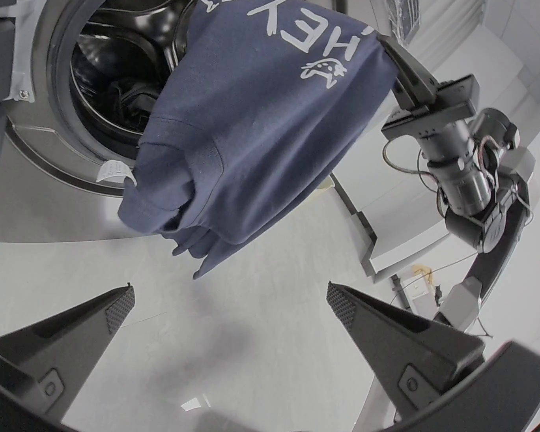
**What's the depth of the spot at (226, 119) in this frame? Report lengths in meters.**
Roughly 0.129m from the viewpoint.

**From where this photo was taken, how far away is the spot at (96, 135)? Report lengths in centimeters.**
19.8cm or so.

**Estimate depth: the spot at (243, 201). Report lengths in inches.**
Somewhere near 7.2in.

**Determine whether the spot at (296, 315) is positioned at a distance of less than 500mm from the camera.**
Nope

